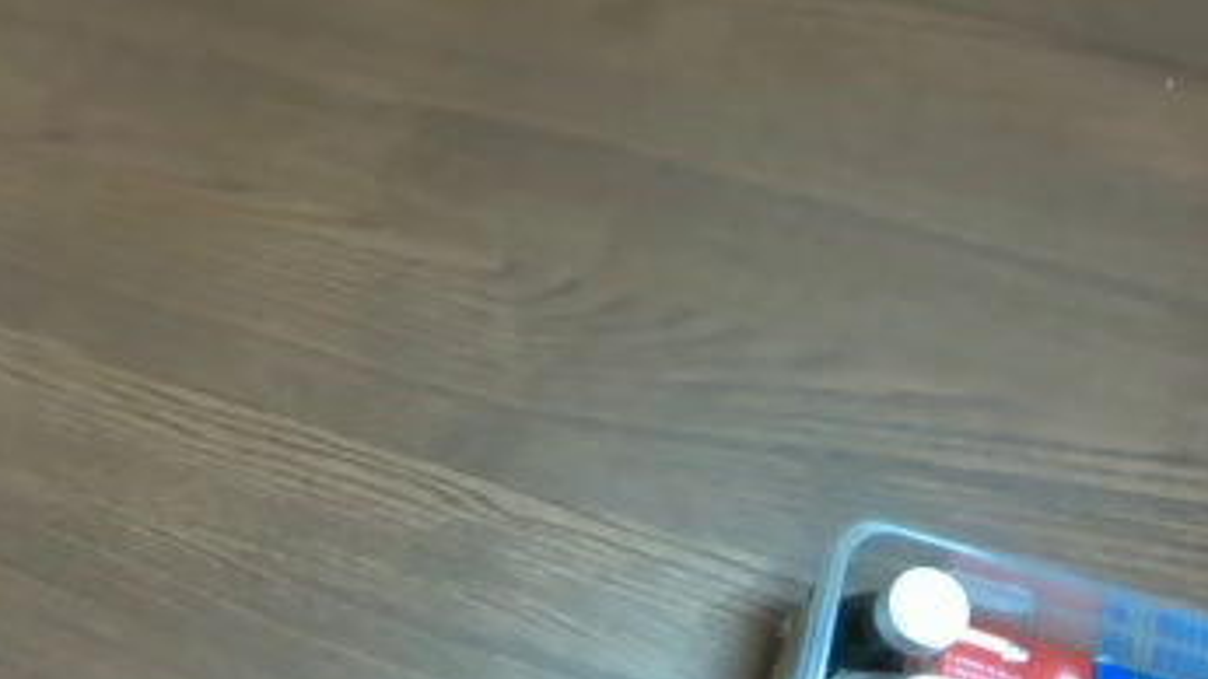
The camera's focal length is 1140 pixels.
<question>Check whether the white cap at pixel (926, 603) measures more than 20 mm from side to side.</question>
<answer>Yes.</answer>
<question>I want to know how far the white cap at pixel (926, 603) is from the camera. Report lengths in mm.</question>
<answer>423 mm.</answer>
